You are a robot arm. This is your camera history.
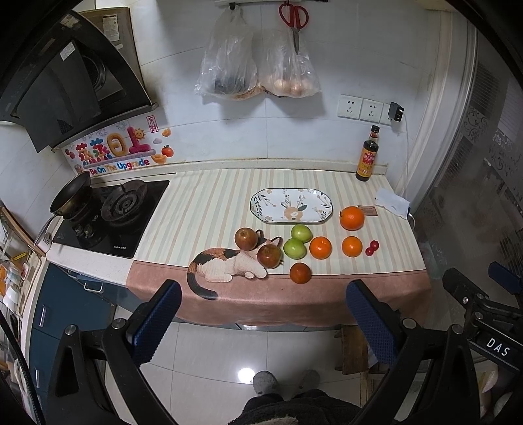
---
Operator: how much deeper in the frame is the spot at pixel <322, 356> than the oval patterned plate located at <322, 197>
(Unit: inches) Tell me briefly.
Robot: About 11.5 inches further away.
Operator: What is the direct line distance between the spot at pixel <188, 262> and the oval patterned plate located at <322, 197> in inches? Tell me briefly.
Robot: Close to 19.3 inches.
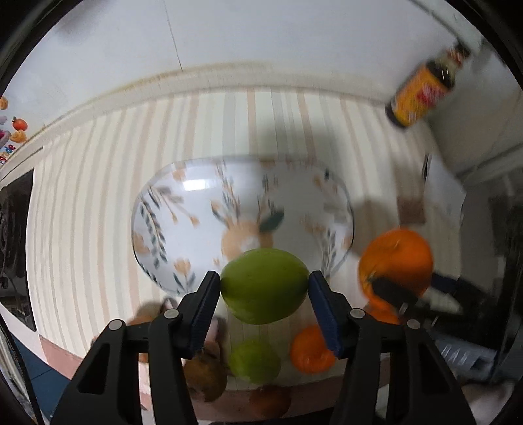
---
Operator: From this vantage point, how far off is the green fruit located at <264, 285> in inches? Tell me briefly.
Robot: Around 4.1 inches.
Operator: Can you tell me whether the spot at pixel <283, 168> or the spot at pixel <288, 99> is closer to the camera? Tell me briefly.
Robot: I'd say the spot at pixel <283, 168>.
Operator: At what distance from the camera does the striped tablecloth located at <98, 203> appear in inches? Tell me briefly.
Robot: 9.5 inches, roughly.
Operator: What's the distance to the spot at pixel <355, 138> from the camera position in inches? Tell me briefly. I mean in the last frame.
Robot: It's about 11.5 inches away.
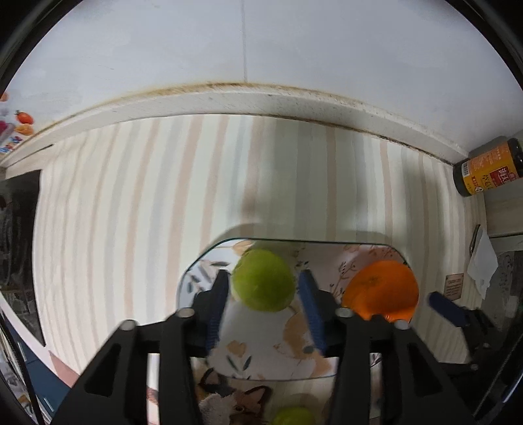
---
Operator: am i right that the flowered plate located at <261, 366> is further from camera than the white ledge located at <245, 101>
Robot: nope
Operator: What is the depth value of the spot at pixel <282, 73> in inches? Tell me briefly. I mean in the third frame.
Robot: That's 6.8 inches.
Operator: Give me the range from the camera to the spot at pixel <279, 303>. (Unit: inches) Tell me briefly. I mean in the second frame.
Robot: Depth: 4.2 inches.
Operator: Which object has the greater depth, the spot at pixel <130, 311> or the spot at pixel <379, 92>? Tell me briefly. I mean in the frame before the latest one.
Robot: I think the spot at pixel <379, 92>.
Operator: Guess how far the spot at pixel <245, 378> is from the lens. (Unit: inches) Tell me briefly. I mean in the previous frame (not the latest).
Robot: It's roughly 7.1 inches from the lens.
